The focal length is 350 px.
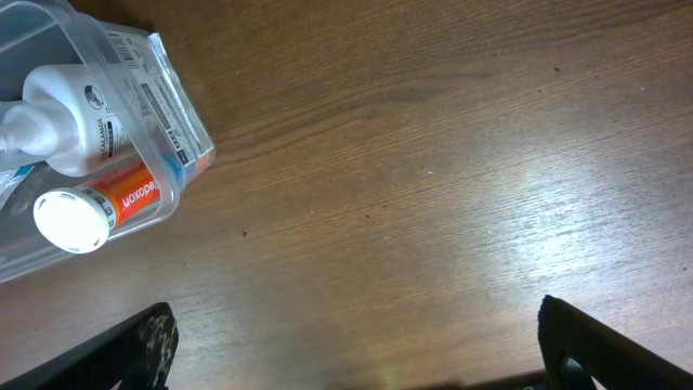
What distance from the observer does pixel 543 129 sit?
278 mm

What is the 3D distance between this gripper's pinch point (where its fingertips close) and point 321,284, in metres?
0.255

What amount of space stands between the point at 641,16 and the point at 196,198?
37.3cm

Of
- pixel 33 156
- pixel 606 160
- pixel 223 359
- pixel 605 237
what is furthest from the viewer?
pixel 223 359

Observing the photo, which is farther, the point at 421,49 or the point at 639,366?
the point at 421,49

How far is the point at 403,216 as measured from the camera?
0.312 meters

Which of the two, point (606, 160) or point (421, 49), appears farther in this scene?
point (606, 160)

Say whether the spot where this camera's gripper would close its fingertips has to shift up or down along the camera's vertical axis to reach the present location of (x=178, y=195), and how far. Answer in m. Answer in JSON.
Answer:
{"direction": "up", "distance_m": 0.034}

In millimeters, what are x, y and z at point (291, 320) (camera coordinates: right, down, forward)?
(-53, 130, 362)

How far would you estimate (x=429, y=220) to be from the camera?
0.312 m

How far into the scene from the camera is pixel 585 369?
0.072m

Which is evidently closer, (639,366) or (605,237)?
(639,366)

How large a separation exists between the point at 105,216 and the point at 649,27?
0.370 m

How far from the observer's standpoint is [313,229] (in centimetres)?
32.2

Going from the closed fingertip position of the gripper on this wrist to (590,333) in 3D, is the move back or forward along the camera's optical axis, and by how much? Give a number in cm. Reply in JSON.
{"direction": "back", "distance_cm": 2.3}

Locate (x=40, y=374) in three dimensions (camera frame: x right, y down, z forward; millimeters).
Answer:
(-52, 31, 59)

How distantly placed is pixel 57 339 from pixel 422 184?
436mm

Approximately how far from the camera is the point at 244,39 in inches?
10.46

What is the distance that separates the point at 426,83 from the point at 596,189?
0.560ft

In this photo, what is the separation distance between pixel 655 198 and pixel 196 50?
395 millimetres

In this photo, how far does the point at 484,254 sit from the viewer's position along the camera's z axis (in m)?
0.321

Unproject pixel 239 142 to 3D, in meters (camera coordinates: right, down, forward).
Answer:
(-0.087, -0.043, 0.296)

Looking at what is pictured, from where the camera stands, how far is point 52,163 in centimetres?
20.0

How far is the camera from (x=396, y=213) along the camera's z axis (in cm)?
31.2

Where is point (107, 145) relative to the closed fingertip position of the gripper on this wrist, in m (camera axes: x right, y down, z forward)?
(-0.141, -0.064, 0.113)

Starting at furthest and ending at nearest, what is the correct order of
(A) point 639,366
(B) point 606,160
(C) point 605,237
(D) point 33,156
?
(C) point 605,237
(B) point 606,160
(D) point 33,156
(A) point 639,366

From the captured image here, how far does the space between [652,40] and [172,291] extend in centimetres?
46.2
